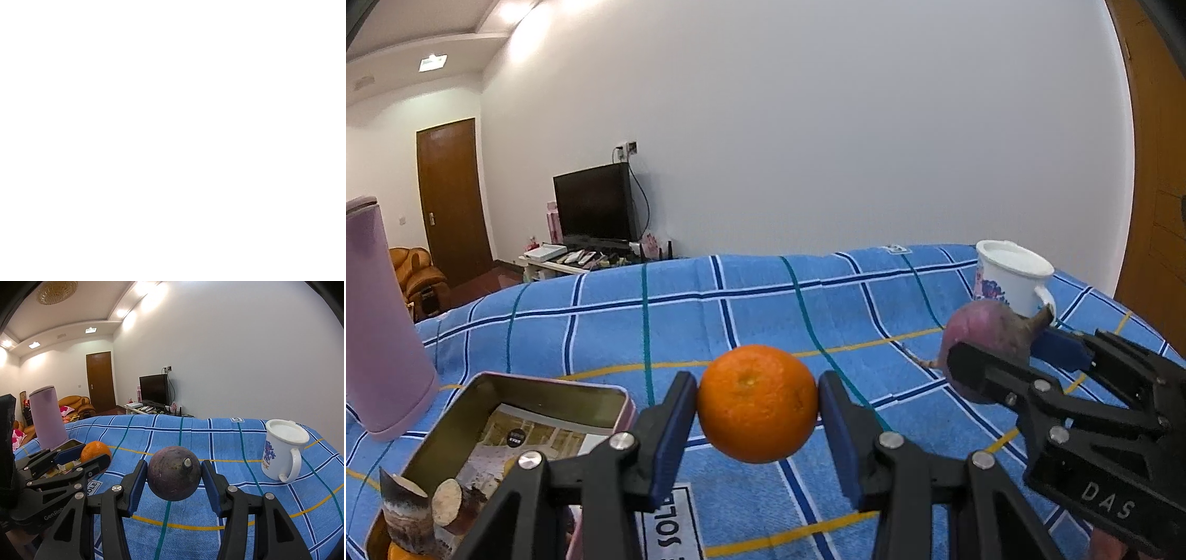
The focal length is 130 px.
Question: Need depth of the spot at pixel (280, 460) from the camera. Measure in inches. Just the number.
Answer: 6.7

Question: Now find how far the purple round fruit at (174, 474) is from the mug at (282, 450). Measure in inches. Just the number.
Answer: 7.7

Question: Depth to the mug at (282, 450), please. Measure in inches. Just the number.
Answer: 6.5

